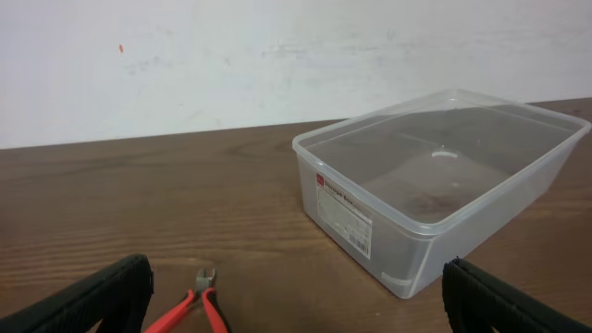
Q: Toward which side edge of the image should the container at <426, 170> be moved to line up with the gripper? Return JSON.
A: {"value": "left"}
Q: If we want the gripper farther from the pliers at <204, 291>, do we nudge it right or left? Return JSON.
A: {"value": "right"}
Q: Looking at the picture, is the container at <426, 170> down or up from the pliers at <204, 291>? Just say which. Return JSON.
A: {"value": "up"}
